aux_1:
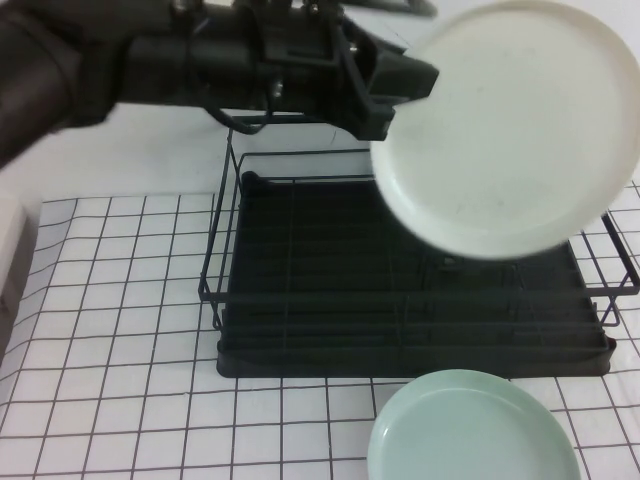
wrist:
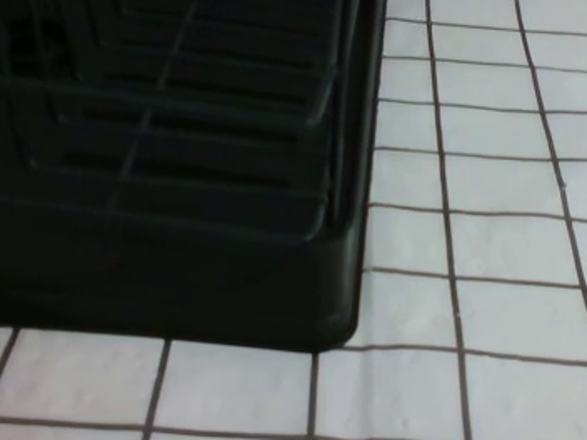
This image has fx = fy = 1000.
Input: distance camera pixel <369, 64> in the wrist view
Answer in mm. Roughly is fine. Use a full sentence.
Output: The depth of pixel <369, 64> in the wrist view is 476 millimetres.
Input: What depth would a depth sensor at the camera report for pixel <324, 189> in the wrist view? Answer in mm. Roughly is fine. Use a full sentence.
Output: From the lens, pixel <324, 189> in the wrist view is about 357 millimetres away.
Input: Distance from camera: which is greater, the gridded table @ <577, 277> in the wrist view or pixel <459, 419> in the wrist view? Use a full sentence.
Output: Depth comparison of the gridded table @ <577, 277> in the wrist view and pixel <459, 419> in the wrist view: the farther is the gridded table @ <577, 277> in the wrist view.
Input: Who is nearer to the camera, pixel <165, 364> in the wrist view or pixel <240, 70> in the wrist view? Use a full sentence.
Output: Of pixel <165, 364> in the wrist view and pixel <240, 70> in the wrist view, the one in front from the camera's view is pixel <165, 364> in the wrist view.
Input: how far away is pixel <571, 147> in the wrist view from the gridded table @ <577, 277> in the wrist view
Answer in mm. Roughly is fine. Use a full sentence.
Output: The distance of the gridded table @ <577, 277> in the wrist view from pixel <571, 147> in the wrist view is about 95 millimetres.
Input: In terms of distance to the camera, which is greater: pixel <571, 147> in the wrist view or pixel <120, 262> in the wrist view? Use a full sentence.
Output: Between pixel <571, 147> in the wrist view and pixel <120, 262> in the wrist view, the greater distance from the camera belongs to pixel <571, 147> in the wrist view.
